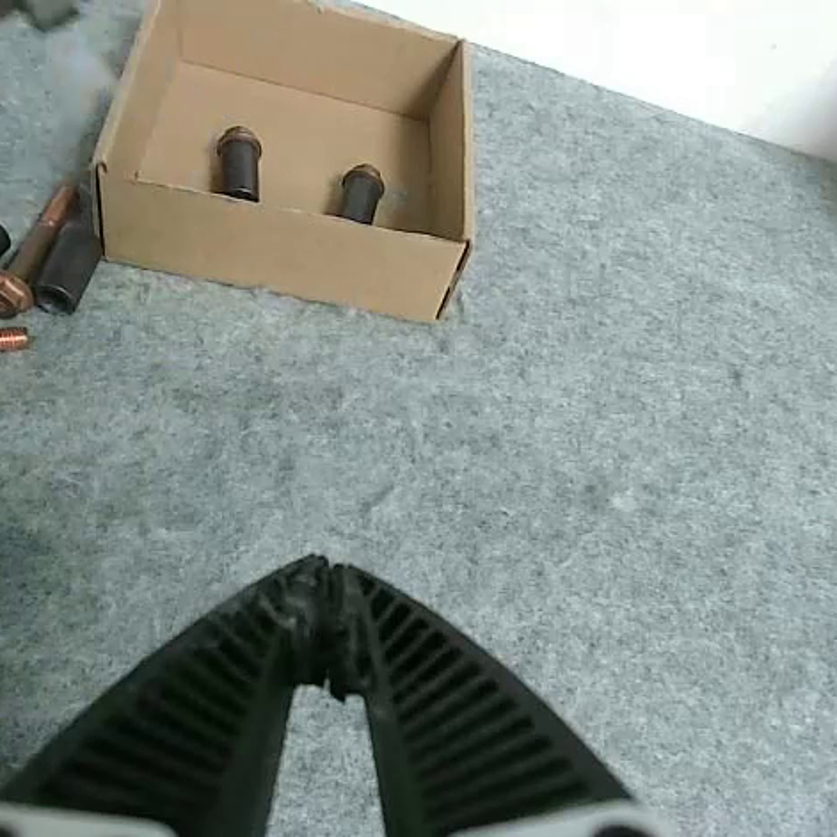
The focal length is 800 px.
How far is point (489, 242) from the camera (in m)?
0.409
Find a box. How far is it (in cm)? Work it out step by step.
Location: (276, 247)
Edges: (111, 111), (472, 182)
Span in pixels = sqrt((472 - 111)^2 + (182 - 111)^2) = 368 px
Real span ≈ 15.0 cm
Depth = focal length * real span / span in pixels = 800 * 15.0 / 368 = 32.6 cm
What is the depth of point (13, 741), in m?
0.235
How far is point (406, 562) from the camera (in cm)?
29.6
